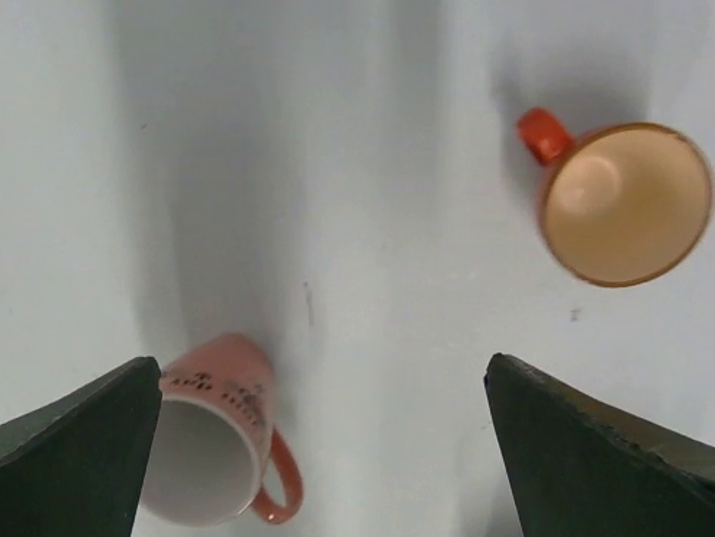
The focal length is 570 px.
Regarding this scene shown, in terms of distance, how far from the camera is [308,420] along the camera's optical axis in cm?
32.5

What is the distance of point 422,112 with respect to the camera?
0.272 meters

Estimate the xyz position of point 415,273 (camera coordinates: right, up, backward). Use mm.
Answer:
(29, -3, -295)

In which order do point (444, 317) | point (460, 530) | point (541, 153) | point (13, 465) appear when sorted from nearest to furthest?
point (13, 465)
point (541, 153)
point (444, 317)
point (460, 530)

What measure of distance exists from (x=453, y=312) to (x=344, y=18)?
15.2cm

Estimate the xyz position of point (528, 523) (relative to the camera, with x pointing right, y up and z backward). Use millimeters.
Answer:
(36, -54, -119)

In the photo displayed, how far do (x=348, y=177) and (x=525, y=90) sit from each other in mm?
90

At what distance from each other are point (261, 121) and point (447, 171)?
9.3cm

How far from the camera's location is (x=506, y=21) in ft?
0.849

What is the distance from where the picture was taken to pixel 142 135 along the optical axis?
0.281 meters

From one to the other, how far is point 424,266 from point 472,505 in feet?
0.503

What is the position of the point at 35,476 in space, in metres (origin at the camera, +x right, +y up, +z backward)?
(-0.049, -0.032, -0.082)

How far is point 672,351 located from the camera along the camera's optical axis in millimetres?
300

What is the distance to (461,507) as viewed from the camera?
337 millimetres

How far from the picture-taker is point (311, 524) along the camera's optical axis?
347mm

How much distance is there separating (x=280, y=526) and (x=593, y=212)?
259mm

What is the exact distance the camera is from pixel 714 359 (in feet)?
0.984

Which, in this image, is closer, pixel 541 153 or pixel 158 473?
pixel 541 153

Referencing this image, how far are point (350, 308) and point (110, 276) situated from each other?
13.3cm

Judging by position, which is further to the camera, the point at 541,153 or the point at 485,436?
the point at 485,436

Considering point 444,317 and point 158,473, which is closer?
point 158,473

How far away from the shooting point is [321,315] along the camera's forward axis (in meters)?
0.305

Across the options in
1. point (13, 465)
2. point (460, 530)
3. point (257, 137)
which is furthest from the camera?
point (460, 530)
